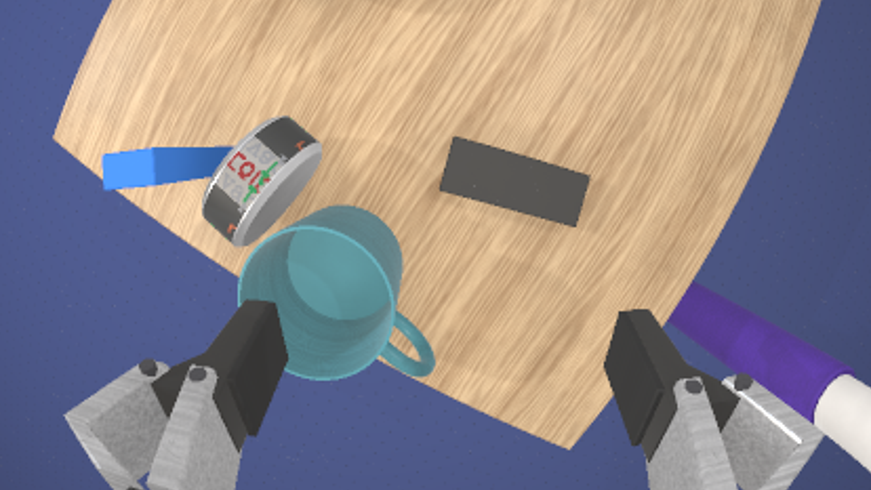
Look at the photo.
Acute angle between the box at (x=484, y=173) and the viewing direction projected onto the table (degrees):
70
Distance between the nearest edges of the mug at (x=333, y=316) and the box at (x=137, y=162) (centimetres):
5
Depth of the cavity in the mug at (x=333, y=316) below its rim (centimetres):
9
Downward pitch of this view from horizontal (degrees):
78
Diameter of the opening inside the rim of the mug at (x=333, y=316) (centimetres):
8
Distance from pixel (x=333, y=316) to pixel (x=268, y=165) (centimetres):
14
